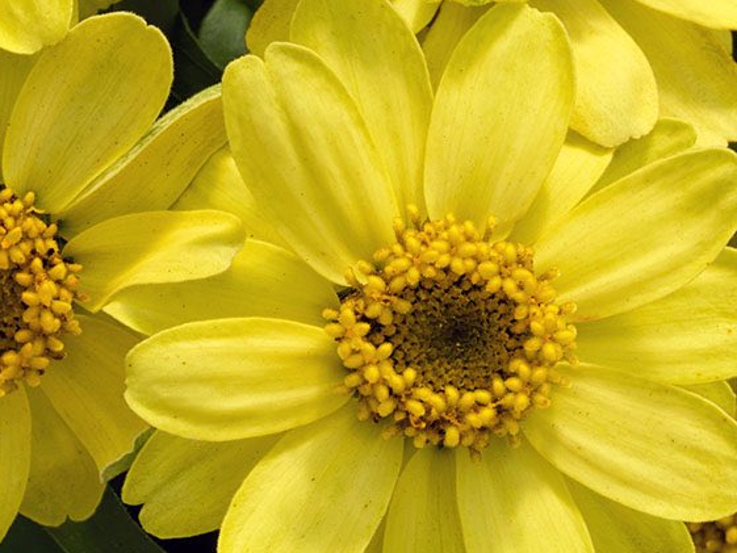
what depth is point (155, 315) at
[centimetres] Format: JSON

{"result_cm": 20.4}

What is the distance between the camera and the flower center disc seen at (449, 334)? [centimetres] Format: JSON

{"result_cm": 20.9}

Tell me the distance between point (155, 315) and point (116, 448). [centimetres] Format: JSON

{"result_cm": 1.2}

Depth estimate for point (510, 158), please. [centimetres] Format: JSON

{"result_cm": 20.7}

